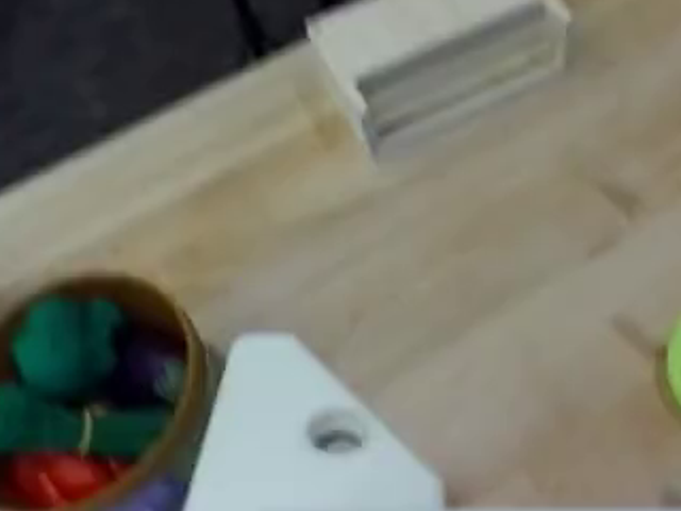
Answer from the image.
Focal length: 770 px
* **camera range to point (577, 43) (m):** 0.63
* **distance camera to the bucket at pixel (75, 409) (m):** 0.46
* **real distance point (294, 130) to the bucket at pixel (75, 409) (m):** 0.28
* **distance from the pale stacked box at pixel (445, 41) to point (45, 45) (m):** 1.84
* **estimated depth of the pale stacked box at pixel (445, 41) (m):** 0.59
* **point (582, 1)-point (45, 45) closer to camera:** point (582, 1)
